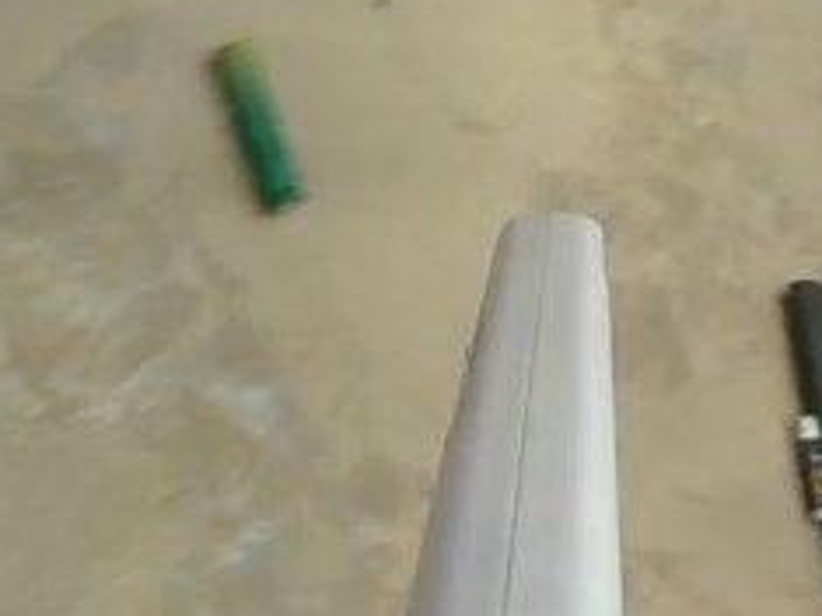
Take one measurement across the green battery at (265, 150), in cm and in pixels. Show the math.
True size ≈ 4.4 cm
Edge pixels: (230, 43), (285, 209)
Size in the image = √((285 − 230)² + (209 − 43)²) = 175 px
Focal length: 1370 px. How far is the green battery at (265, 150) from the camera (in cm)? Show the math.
Distance from the camera = focal length × true size ÷ size in the image = 1370 × 4.4 ÷ 175 = 34.4 cm
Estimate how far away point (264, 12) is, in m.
0.367
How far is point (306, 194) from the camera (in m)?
0.363
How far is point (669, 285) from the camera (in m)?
0.505
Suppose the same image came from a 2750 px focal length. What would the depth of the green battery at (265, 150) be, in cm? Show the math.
Distance from the camera = focal length × true size ÷ size in the image = 2750 × 4.4 ÷ 175 = 69.1 cm
